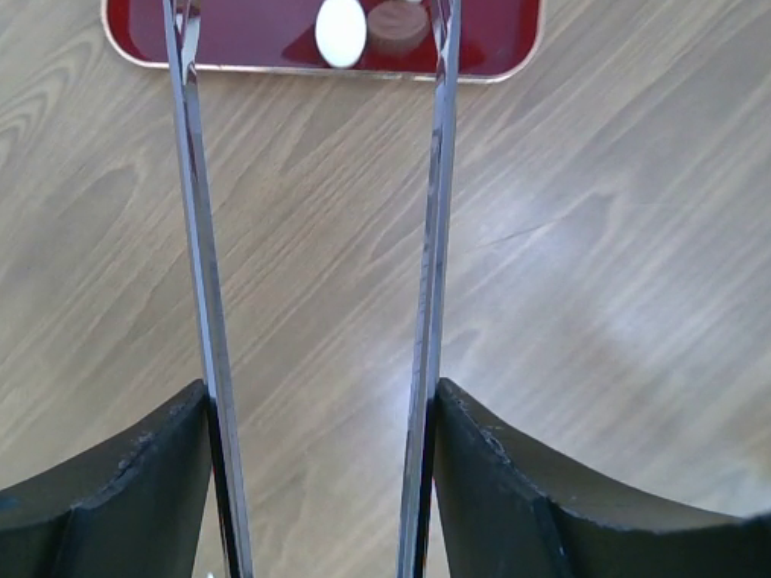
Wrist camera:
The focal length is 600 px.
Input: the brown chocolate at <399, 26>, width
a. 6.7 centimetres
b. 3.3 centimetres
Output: b
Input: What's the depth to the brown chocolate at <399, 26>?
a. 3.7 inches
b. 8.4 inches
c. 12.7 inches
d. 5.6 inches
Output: c
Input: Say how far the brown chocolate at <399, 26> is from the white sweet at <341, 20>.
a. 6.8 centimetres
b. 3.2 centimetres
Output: b
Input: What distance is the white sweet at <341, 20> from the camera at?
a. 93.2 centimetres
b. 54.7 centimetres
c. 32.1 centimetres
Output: c
